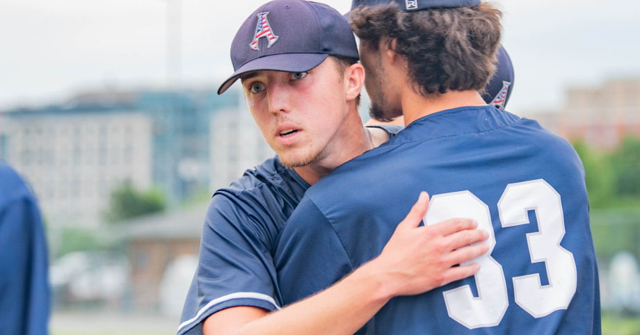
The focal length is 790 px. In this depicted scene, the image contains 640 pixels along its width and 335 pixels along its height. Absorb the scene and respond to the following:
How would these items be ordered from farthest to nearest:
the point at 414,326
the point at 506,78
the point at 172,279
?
1. the point at 172,279
2. the point at 506,78
3. the point at 414,326

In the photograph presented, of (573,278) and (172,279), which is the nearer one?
(573,278)

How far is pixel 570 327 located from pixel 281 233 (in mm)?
779

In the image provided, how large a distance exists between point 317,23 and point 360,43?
0.15 metres

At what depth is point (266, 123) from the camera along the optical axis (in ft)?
7.33

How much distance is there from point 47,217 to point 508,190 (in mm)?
32401

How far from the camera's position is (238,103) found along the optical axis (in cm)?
6274

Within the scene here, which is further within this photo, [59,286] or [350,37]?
[59,286]

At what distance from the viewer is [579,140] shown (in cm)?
5591

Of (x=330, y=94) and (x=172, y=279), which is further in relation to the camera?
(x=172, y=279)

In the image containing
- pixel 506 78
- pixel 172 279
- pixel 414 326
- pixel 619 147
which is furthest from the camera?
pixel 619 147

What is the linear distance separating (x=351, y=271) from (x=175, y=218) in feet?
118

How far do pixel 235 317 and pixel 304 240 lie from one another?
257mm

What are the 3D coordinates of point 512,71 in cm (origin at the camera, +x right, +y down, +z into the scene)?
(73, -36, 298)

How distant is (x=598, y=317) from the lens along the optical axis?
2171 mm

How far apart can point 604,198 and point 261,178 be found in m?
56.5

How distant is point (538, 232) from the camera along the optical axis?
78.3 inches

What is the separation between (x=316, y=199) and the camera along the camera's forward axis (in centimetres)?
199

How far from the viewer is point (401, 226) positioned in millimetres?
1944

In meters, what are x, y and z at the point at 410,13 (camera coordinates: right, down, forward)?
(0.24, -0.41, 2.12)

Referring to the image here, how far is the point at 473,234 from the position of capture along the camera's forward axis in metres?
1.92

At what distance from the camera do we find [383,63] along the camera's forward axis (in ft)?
7.26

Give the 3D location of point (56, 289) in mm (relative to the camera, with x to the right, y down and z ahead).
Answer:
(-9856, 4562, 30148)
